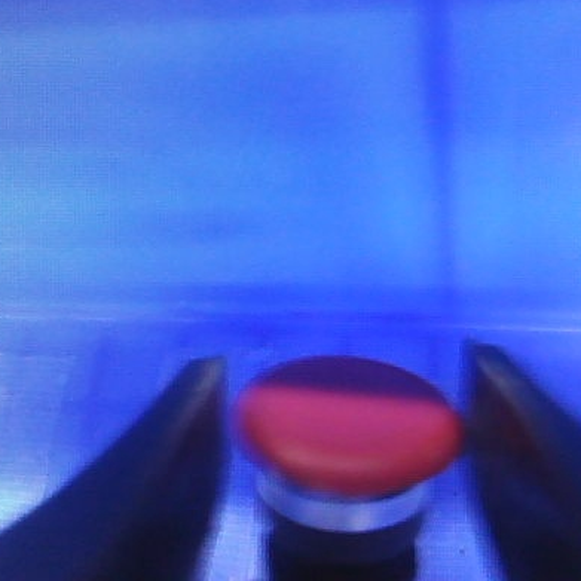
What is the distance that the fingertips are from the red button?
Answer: 14 mm
